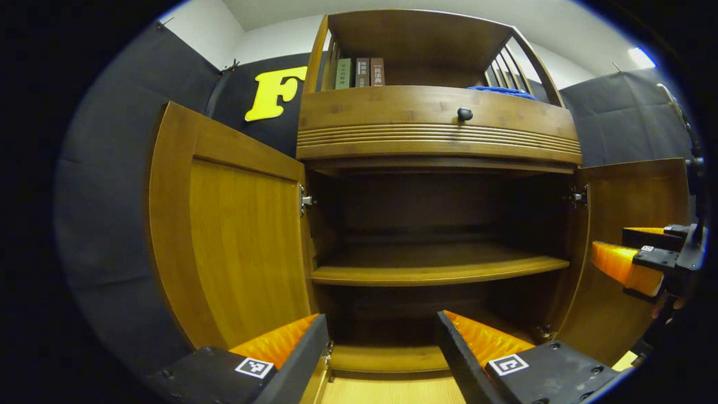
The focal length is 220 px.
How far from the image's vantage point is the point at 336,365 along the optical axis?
402mm

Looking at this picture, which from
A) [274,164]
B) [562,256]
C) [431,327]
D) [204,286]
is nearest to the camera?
[204,286]

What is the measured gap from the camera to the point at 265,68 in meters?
0.834

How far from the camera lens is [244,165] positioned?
186 millimetres

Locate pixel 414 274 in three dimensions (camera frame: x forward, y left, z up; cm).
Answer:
(37.8, -10.3, -15.2)

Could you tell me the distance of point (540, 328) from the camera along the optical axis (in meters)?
0.323

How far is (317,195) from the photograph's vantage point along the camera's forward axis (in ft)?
1.441

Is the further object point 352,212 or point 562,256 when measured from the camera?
point 352,212

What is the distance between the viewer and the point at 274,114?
808mm

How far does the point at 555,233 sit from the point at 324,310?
0.572m

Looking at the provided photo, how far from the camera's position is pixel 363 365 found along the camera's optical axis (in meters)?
0.400

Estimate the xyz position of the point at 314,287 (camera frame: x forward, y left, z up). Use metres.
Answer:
(0.389, 0.089, -0.186)

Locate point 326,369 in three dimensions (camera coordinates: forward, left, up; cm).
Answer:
(34.7, 8.4, -41.6)

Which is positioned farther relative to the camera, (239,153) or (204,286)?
(239,153)

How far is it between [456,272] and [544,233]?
0.282 m

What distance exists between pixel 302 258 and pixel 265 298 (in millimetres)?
131

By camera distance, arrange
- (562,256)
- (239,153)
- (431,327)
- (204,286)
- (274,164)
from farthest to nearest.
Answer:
(431,327)
(562,256)
(274,164)
(239,153)
(204,286)

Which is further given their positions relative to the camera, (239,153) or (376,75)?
(376,75)

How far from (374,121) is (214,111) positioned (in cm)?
94.6

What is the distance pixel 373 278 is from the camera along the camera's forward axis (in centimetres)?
36.7

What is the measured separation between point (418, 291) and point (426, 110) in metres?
0.651

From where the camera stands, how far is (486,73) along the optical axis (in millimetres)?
636

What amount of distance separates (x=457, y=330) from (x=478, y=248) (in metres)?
0.489
